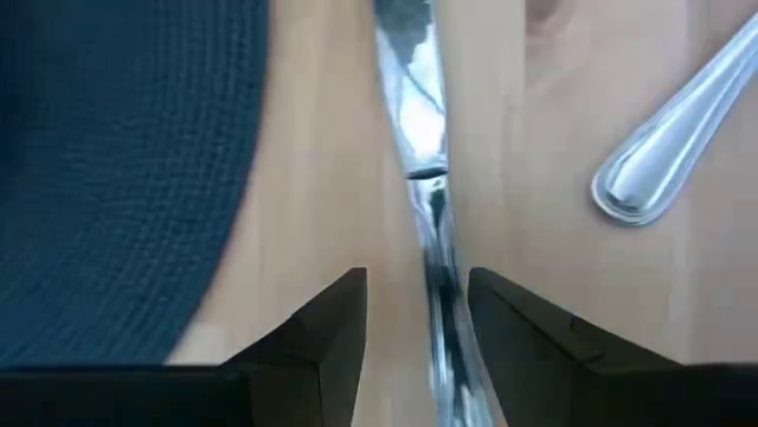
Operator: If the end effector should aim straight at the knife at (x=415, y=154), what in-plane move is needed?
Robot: 0.0 inches left and 1.2 inches up
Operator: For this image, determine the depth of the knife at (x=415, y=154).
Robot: 4.7 inches
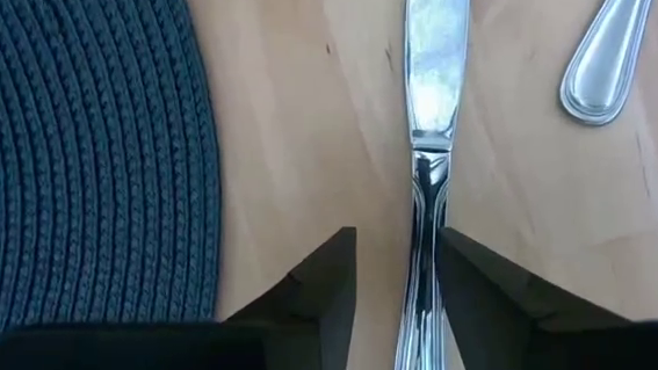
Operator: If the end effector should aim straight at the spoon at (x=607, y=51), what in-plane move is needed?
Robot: 2.6 inches right and 2.0 inches up
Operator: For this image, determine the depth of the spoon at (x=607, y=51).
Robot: 4.5 inches
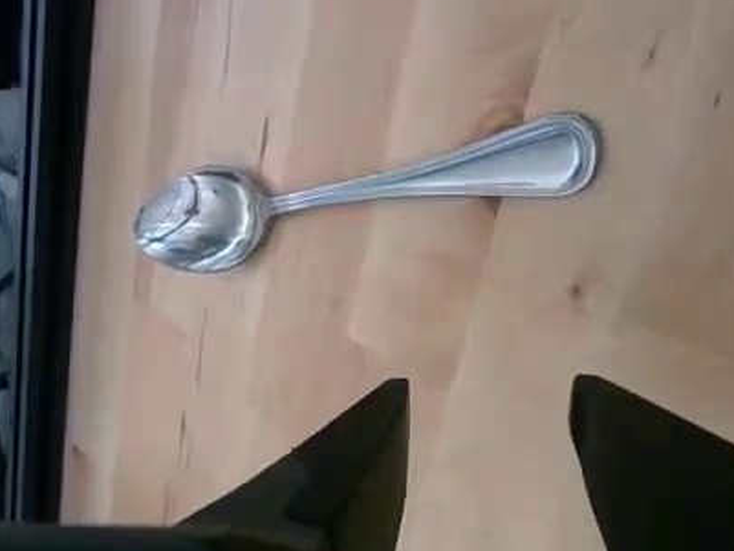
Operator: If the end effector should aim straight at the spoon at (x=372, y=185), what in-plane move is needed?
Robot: 1.3 inches left and 1.0 inches up
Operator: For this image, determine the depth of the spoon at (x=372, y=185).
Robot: 7.4 inches
